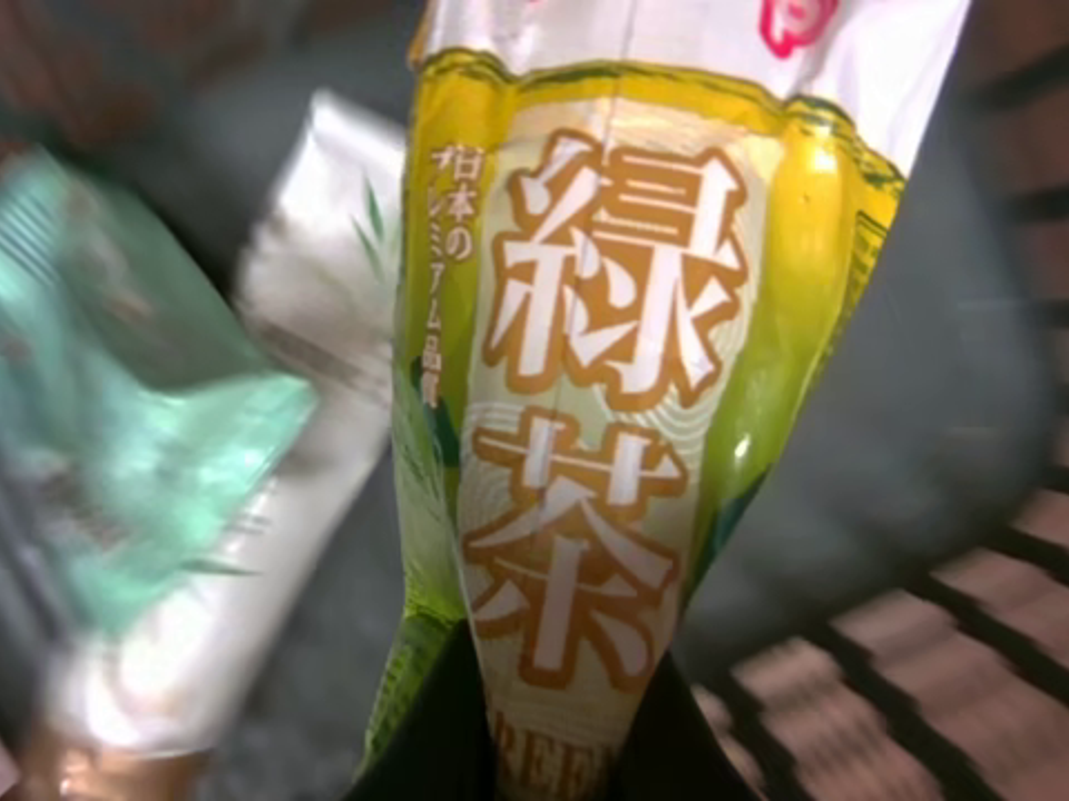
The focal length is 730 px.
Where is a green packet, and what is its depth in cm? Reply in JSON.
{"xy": [141, 410], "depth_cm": 20.3}
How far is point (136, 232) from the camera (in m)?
0.215
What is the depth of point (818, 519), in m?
0.238
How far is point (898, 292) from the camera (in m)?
0.230
